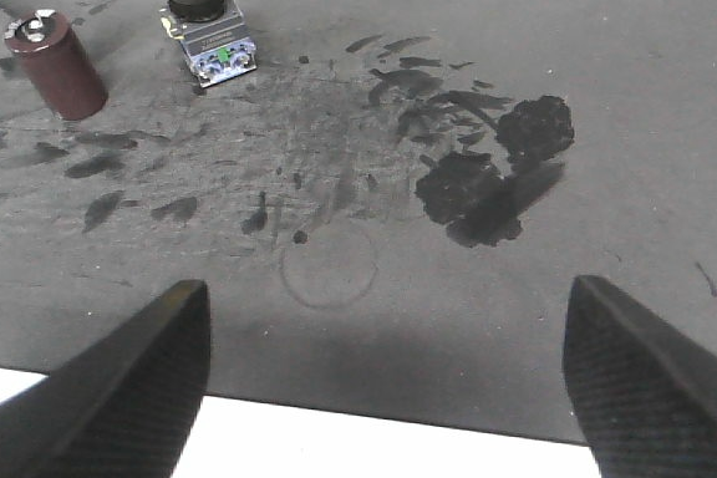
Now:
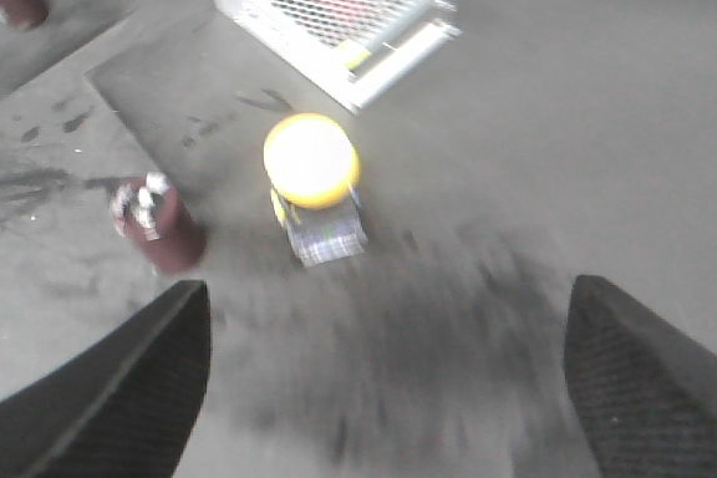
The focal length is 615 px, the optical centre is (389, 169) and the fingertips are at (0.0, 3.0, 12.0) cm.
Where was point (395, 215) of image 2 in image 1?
[288, 47]
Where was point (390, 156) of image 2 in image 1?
[275, 4]
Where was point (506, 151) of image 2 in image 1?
out of view
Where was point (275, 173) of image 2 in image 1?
out of view
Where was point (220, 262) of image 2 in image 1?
[124, 102]
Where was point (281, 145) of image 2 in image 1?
out of view
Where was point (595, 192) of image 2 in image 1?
[462, 0]
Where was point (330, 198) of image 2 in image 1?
out of view
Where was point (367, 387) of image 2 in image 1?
[283, 171]
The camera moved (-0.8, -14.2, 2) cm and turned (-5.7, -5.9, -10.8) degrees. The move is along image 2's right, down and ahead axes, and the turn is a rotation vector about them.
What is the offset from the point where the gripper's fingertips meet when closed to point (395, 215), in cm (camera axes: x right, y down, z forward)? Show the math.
Match in image 1: (288, 47)
Lens distortion: small
With the camera's turn undone = (288, 47) rotated by (5.7, 5.9, 10.8) degrees = (381, -28)
Parallax in y = -28 - 215 = -243 px
Pixels from centre = -28 - 169 = -197 px
Depth = (focal length * move down - pixels from centre * move ahead) / parallax = (615 * (-14.2) - (-197) * 2) / (-243) = (-8733 - (-394)) / (-243) = -8339 / (-243) = 34.3 cm
Right of the camera = (x - centre x) * depth / focal length = (395 - 389) * 34.3 / 615 = 0.3 cm
Down from the camera = (y - centre y) * depth / focal length = (215 - 169) * 34.3 / 615 = 2.6 cm
From the fingertips = (right, down, depth) - fingertips = (0.3, 2.6, 34.3) - (0.0, 3.0, 12.0) = (0.3, -0.4, 22.3) cm
Between the fingers? no
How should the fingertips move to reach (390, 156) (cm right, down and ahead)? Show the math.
Match in image 1: (275, 4)
Lens distortion: small
With the camera's turn undone = (275, 4) rotated by (5.7, 5.9, 10.8) degrees = (376, -74)
Parallax in y = -74 - 156 = -230 px
Pixels from centre = -74 - 169 = -243 px
Depth = (focal length * move down - pixels from centre * move ahead) / parallax = (615 * (-14.2) - (-243) * 2) / (-230) = (-8733 - (-486)) / (-230) = -8247 / (-230) = 35.9 cm
Right of the camera = (x - centre x) * depth / focal length = (390 - 389) * 35.9 / 615 = 0.1 cm
Down from the camera = (y - centre y) * depth / focal length = (156 - 169) * 35.9 / 615 = -0.8 cm
From the fingertips = (right, down, depth) - fingertips = (0.1, -0.8, 35.9) - (0.0, 3.0, 12.0) = (0.1, -3.8, 23.9) cm
Between the fingers? no
